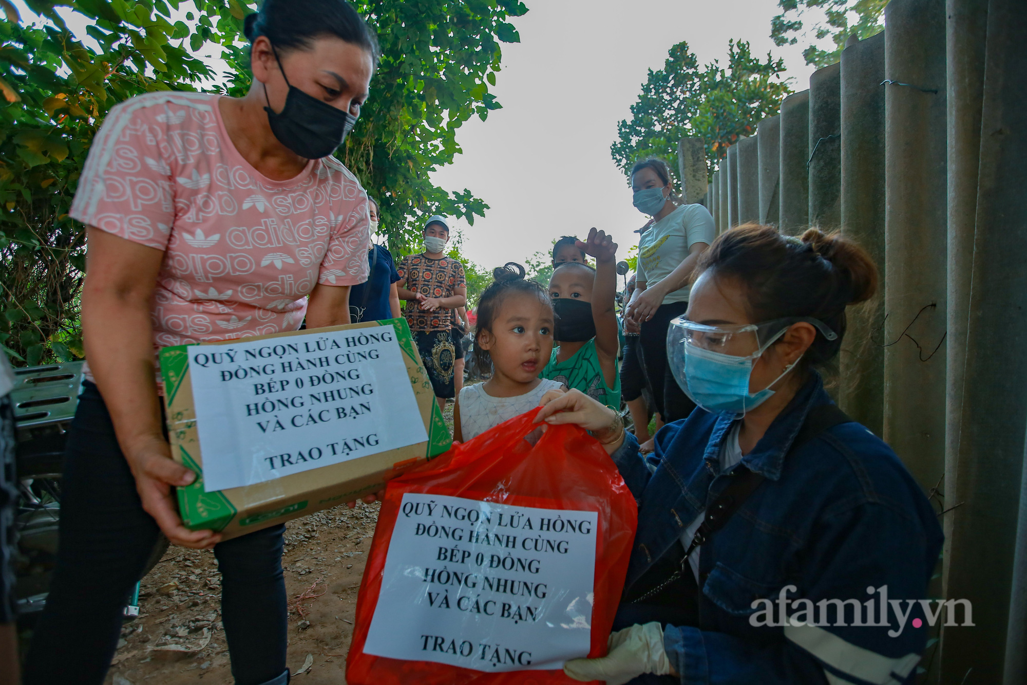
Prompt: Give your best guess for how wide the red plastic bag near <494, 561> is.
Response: approximately 39.7 cm

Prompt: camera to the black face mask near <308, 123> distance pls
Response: approximately 96.6 cm

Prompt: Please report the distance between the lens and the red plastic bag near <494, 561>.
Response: approximately 89.8 cm

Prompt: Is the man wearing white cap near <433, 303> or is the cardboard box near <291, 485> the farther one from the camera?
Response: the man wearing white cap

